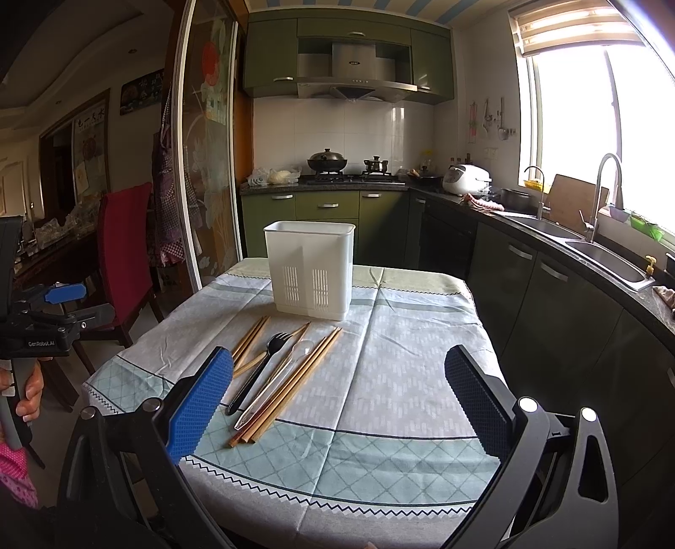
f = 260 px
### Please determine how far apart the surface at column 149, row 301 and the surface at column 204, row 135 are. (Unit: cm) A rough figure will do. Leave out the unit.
93

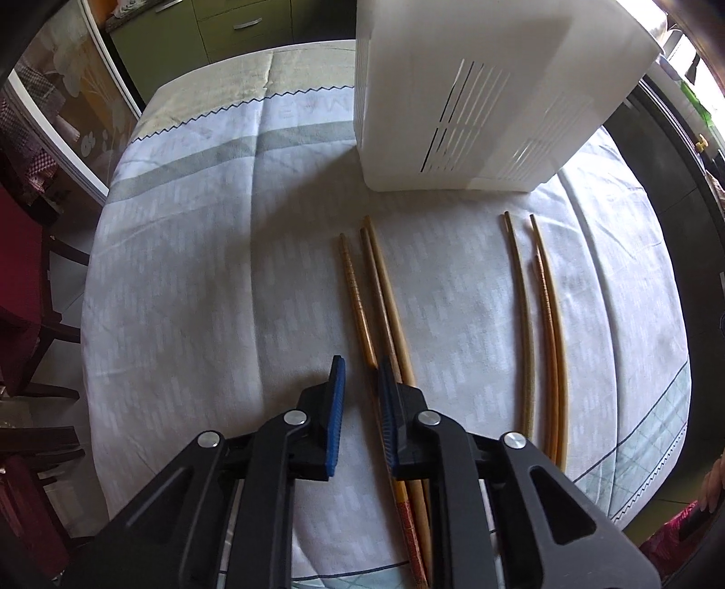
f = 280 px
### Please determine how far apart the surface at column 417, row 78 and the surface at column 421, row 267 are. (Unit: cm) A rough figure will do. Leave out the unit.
10

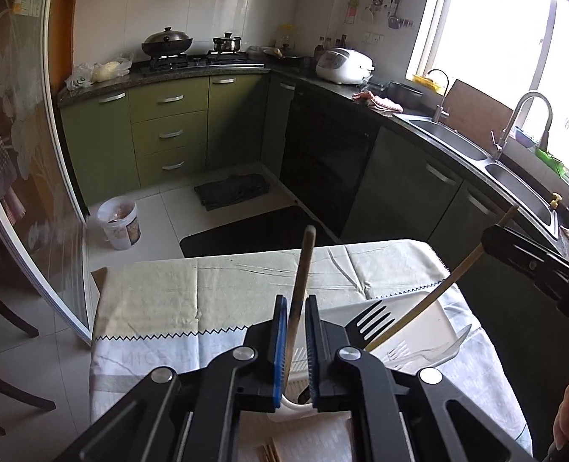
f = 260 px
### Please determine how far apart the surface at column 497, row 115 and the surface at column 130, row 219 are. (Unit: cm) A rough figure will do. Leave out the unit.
189

